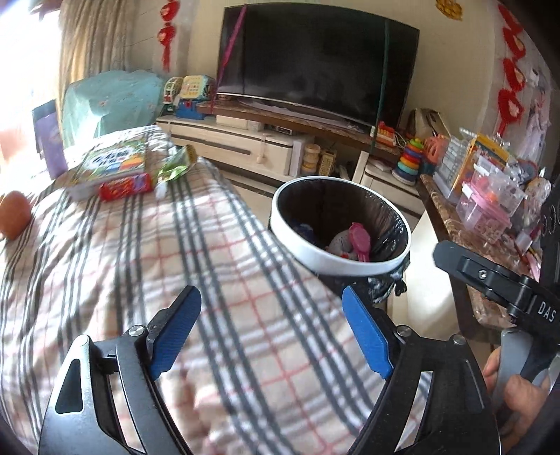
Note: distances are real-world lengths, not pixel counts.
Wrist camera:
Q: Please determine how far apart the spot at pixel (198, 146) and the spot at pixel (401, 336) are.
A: Roughly 152.2 centimetres
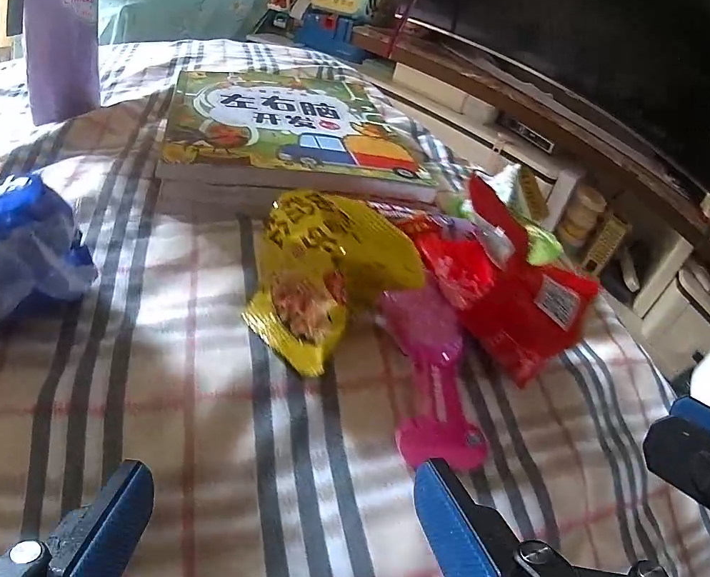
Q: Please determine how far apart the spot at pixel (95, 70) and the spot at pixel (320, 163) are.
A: Roughly 21.7 centimetres
